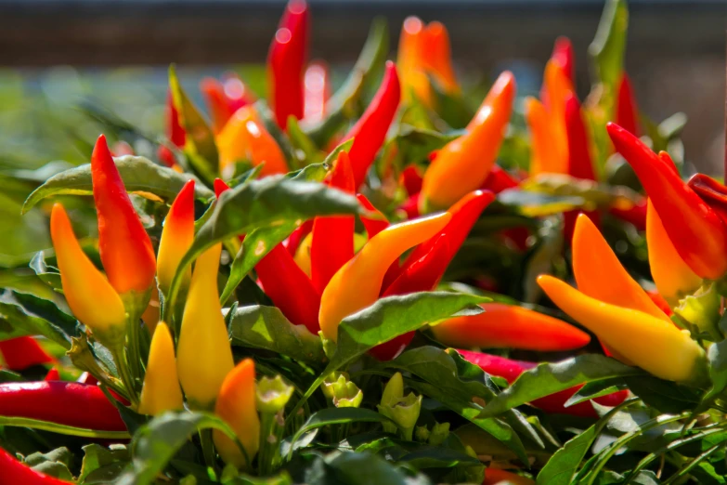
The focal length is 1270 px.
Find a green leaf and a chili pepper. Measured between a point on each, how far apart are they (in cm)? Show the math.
Green leaf: pixel (263, 213), depth ≈ 27.5 cm
Chili pepper: pixel (121, 231), depth ≈ 30.5 cm
Gap across the image ≈ 3.7 cm
Depth gap = 30.5 − 27.5 = 3.0 cm
Straight-line distance = √(gap across the image² + depth gap²) = √(3.7² + 3.0²) = 4.8 cm
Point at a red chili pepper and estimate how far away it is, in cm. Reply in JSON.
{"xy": [544, 402], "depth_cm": 34.1}
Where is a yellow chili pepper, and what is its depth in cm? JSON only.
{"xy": [632, 333], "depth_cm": 30.9}
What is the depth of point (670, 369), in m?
0.309
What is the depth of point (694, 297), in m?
0.320
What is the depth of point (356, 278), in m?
0.316
